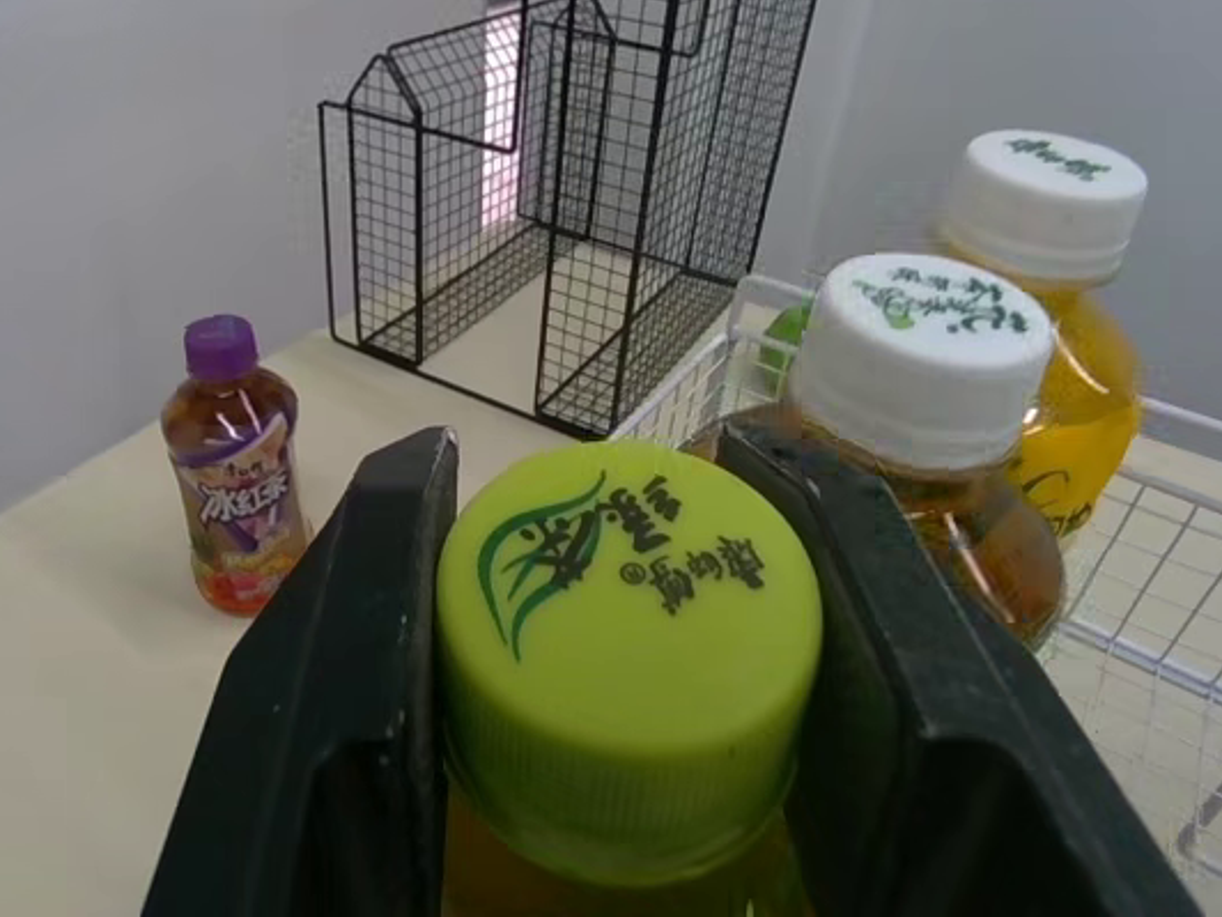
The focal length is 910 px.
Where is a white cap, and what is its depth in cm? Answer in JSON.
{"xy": [924, 355], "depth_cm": 10.2}
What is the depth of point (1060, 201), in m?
0.148
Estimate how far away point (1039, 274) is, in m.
0.155
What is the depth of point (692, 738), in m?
0.062
